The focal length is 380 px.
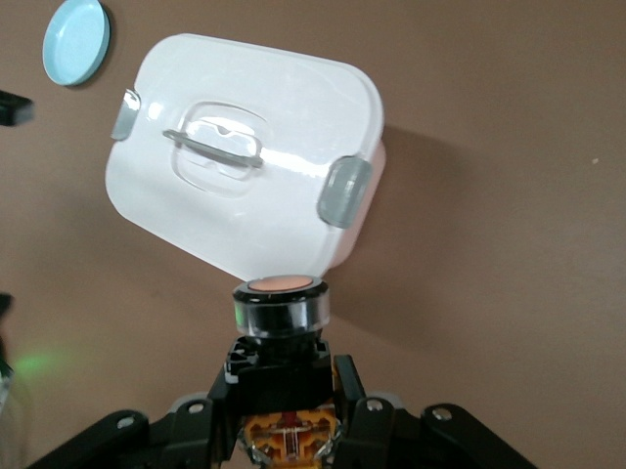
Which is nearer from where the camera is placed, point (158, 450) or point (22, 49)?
point (158, 450)

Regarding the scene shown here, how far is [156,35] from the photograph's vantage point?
68.4 cm

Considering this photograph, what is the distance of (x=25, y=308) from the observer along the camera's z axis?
765 mm

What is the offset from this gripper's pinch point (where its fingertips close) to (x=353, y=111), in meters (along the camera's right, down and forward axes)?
(0.046, -0.176, 0.188)

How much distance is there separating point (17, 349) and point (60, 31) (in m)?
0.661

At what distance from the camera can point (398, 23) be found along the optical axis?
504 millimetres

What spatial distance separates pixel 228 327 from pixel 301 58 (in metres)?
0.386

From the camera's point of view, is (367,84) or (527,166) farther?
(527,166)

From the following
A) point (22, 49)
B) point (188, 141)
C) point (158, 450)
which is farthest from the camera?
point (22, 49)

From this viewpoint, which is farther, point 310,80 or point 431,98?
point 431,98

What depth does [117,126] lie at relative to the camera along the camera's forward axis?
47.3 centimetres

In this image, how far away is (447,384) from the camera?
0.442m

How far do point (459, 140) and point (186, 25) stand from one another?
0.512 meters

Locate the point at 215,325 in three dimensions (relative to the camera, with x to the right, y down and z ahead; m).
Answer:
(-0.152, 0.137, 0.576)

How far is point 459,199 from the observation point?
0.456 meters

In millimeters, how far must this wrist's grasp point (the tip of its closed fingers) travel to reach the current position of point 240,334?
415

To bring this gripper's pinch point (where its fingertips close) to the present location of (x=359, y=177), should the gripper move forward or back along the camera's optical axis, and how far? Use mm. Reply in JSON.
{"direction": "forward", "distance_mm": 181}

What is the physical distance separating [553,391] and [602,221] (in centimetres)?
18.9

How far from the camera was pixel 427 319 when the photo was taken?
1.500 ft

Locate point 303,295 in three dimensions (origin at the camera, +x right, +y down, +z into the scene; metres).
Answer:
(-0.004, 0.020, 0.124)

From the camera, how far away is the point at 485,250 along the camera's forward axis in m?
0.439

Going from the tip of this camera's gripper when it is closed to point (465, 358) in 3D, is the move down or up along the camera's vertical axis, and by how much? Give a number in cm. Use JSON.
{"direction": "down", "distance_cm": 8.2}

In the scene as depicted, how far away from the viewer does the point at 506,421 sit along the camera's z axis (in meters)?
0.415

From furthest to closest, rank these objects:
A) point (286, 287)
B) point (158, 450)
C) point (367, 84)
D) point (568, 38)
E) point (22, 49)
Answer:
1. point (22, 49)
2. point (568, 38)
3. point (367, 84)
4. point (286, 287)
5. point (158, 450)

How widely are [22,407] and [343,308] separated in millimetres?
703

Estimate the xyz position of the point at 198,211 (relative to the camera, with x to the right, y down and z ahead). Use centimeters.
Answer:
(-12.9, -2.7, 41.7)

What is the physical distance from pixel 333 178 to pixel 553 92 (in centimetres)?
28.5
